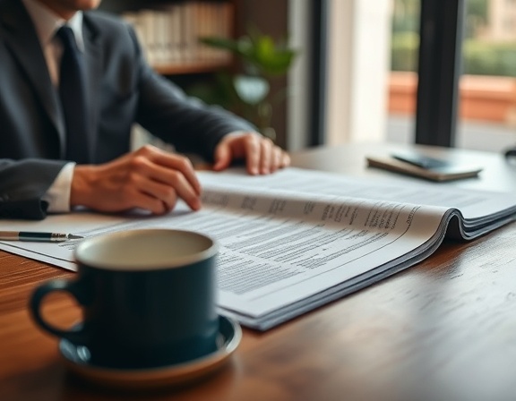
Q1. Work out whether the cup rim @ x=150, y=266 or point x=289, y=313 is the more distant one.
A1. Point x=289, y=313.

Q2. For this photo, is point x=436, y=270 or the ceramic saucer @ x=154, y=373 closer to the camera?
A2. The ceramic saucer @ x=154, y=373 is in front.

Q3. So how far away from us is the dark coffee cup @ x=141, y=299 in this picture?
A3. I'd say 70.6 centimetres.

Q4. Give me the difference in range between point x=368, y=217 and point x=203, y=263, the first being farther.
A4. 32.1 centimetres, approximately.

